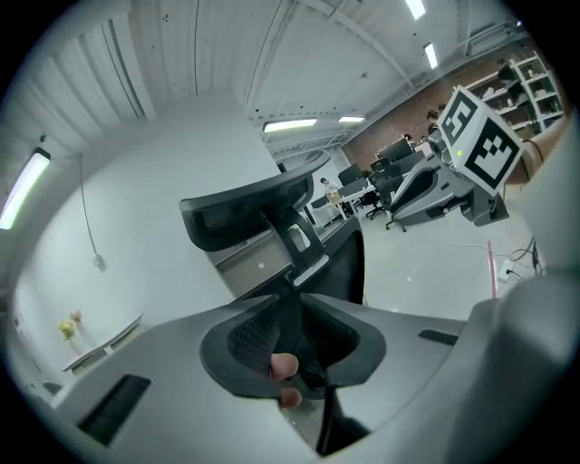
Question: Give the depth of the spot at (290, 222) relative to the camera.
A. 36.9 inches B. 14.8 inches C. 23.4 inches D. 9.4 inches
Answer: D

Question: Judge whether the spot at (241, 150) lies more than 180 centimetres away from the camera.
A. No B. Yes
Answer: A

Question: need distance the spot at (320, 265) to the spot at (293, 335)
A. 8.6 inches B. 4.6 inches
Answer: A

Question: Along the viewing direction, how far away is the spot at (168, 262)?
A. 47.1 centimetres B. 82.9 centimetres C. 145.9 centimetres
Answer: B

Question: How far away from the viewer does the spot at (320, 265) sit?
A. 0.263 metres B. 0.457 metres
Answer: A

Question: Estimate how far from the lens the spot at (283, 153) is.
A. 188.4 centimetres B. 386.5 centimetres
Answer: B

